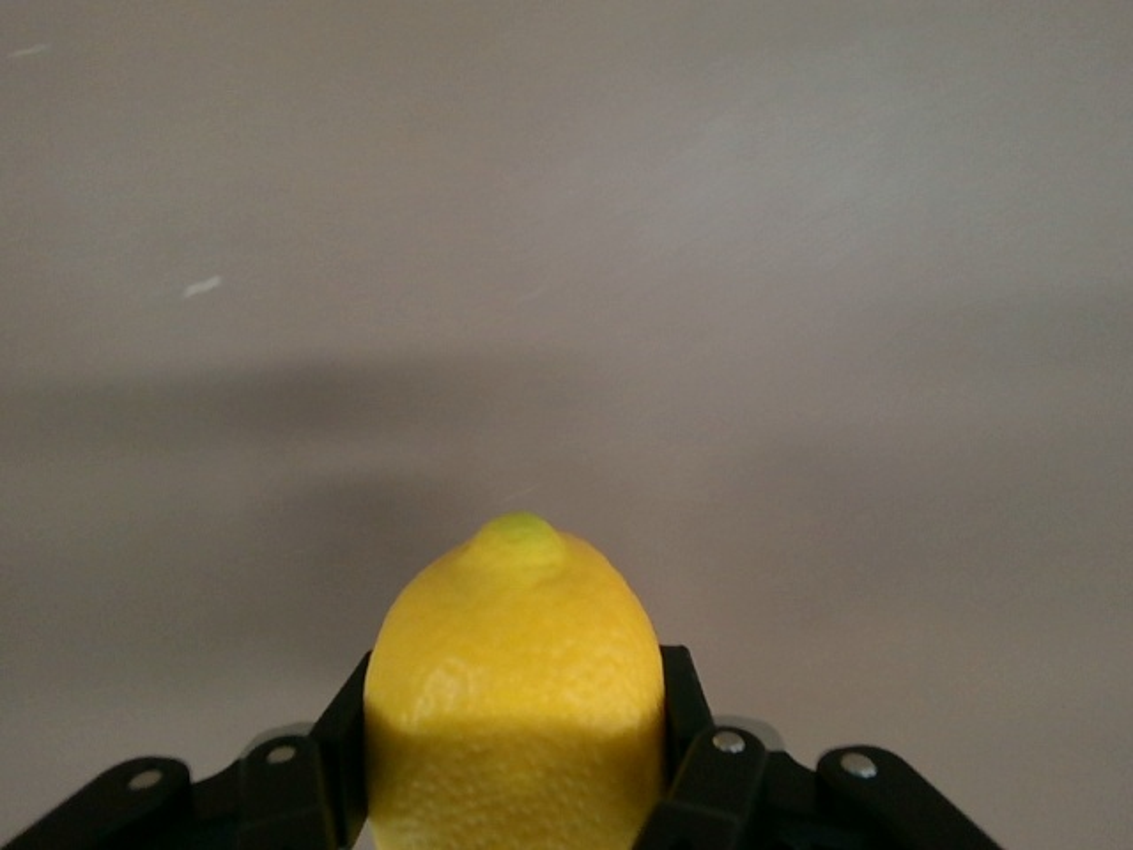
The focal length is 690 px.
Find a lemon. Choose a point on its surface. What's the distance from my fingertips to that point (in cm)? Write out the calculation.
Where the fingertips would meet: pixel (525, 677), depth ≈ 16.4 cm
Lemon: pixel (517, 686), depth ≈ 12.0 cm
Ahead = object depth - fingertip depth = 12.0 - 16.4 = -4.4 cm
Right of the fingertips ≈ 0.2 cm
Down from the fingertips ≈ -1.5 cm
Straight-line distance = √(ahead² + right² + down²) = √((-4.4)² + 0.2² + (-1.5)²) = 4.7 cm
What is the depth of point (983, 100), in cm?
27.0
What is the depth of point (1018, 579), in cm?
31.2
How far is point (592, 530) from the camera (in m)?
0.30
